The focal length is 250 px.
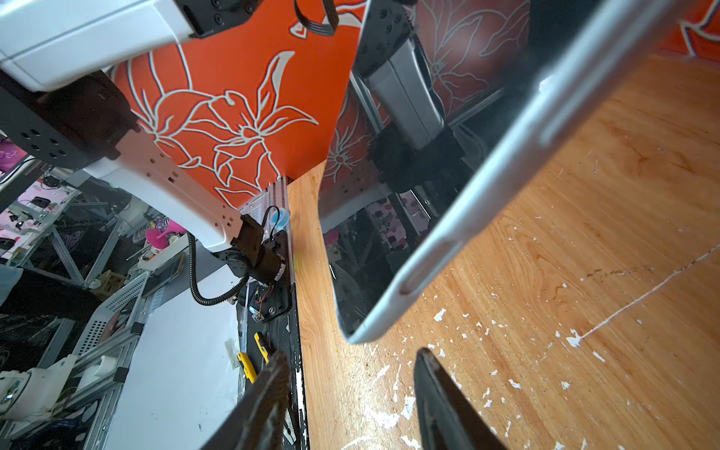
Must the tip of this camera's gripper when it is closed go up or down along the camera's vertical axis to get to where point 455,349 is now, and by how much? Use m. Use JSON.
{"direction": "down", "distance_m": 0.104}

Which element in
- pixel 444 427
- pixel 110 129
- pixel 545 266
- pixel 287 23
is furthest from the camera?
pixel 287 23

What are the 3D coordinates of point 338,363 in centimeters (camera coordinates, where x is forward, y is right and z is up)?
(37.9, -2.0, -20.5)

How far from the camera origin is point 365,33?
0.126m

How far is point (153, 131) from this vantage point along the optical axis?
0.608 m

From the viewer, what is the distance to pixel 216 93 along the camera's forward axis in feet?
1.941

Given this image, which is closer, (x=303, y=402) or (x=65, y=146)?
(x=65, y=146)

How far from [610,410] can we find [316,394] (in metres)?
0.330

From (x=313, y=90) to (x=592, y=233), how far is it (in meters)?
0.603

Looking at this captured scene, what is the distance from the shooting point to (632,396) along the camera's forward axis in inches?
9.13

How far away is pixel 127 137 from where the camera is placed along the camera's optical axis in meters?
0.301

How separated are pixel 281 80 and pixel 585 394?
0.713 meters

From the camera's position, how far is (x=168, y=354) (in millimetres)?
575

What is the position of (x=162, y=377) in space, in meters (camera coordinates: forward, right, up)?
(0.545, -0.408, -0.324)

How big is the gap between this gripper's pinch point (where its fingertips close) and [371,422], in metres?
0.296

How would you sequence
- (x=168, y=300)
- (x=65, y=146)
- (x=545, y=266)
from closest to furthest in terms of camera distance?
(x=65, y=146) → (x=545, y=266) → (x=168, y=300)

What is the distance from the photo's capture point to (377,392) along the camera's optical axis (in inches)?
13.13

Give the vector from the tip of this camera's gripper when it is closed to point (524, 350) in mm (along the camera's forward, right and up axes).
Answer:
(190, 197, -90)

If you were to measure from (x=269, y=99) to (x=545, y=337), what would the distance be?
2.210 feet

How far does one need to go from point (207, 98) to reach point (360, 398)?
0.653 metres

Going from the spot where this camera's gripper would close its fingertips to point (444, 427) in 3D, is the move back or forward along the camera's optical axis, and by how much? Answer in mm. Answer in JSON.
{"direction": "back", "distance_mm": 29}

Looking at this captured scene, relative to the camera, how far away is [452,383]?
73mm

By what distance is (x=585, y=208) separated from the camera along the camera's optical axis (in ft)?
1.086

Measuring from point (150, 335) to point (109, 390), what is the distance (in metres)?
0.130

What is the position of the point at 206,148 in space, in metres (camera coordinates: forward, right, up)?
(0.664, -0.382, 0.170)

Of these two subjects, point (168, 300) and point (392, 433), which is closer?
point (392, 433)

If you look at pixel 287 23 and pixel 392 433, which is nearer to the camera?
pixel 392 433
